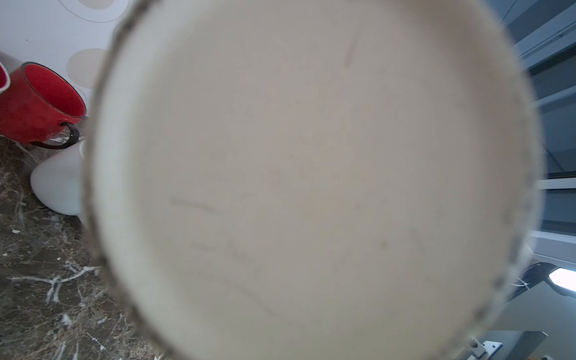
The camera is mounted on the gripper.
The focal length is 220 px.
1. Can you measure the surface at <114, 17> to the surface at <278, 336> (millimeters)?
~555 millimeters.
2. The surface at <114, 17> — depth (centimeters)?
~38.2 centimeters.
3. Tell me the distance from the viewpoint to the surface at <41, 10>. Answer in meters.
~0.316 meters.
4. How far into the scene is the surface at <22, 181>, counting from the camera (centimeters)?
~29.1 centimeters.
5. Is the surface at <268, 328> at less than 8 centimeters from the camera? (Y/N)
Y.
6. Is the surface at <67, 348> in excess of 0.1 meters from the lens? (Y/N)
Y.
